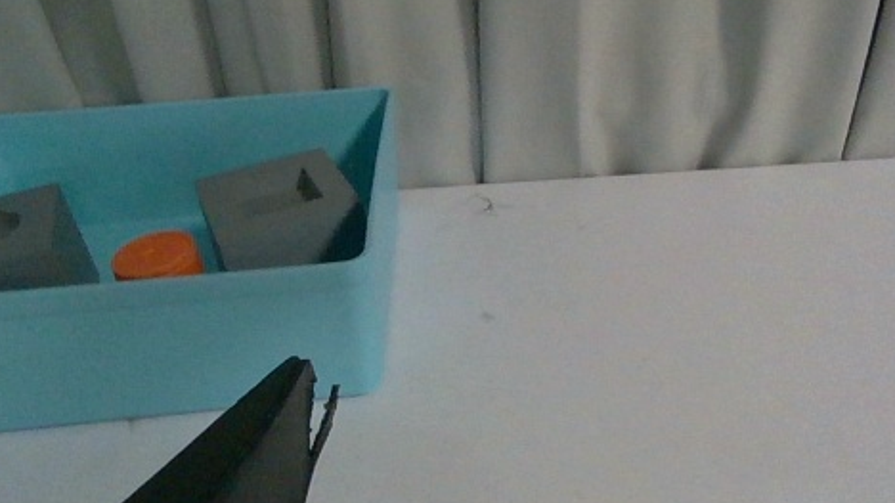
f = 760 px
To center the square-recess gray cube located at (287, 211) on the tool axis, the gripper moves 6.3 inches left and 7.0 inches down.
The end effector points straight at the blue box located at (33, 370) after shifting 10.9 inches left and 8.6 inches down.
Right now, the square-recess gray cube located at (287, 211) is 16.0 inches from the gripper tips.
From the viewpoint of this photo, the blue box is 16.1 inches away.
